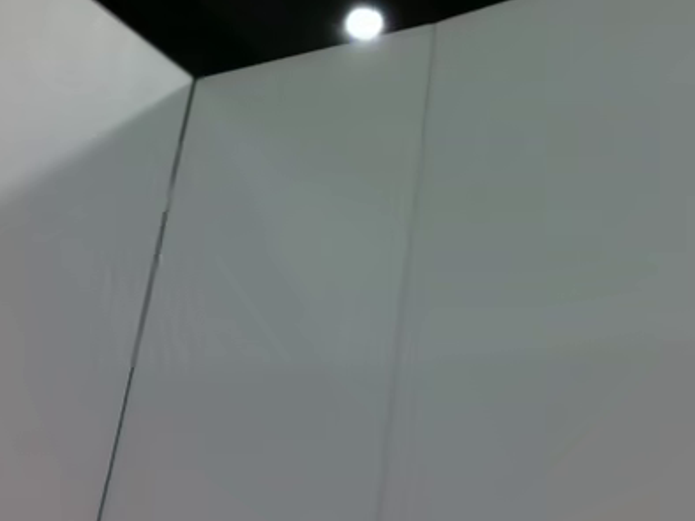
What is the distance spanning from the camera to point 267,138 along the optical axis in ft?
4.608

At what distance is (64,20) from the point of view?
134.5 centimetres

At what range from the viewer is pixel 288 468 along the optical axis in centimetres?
118.6

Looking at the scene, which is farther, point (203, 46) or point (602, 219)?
point (203, 46)

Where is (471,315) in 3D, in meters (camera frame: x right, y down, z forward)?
(0.129, 0.057, 1.127)

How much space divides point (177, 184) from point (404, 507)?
0.598 metres

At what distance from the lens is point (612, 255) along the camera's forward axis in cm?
105.7

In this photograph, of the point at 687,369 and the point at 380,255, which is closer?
the point at 687,369

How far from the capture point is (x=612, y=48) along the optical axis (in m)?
1.150

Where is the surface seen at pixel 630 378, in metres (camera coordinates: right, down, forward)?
(0.258, 0.108, 0.999)

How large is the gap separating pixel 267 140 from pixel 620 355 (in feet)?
1.912

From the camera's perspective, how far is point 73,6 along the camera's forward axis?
1.362m

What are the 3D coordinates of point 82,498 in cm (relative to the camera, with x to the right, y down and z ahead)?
(-31.7, 28.5, 128.7)

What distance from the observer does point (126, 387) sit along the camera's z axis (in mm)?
1369

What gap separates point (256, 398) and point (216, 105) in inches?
17.68

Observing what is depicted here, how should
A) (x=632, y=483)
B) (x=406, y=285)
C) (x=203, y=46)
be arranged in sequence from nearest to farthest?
1. (x=632, y=483)
2. (x=406, y=285)
3. (x=203, y=46)

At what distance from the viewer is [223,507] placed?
121.5 cm

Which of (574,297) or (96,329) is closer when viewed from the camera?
(574,297)

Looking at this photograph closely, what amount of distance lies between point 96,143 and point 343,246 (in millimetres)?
360

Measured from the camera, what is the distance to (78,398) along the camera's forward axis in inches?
51.13

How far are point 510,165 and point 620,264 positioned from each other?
0.182 metres

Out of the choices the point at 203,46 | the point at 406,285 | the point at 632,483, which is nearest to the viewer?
the point at 632,483

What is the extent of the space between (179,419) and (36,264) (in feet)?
0.832
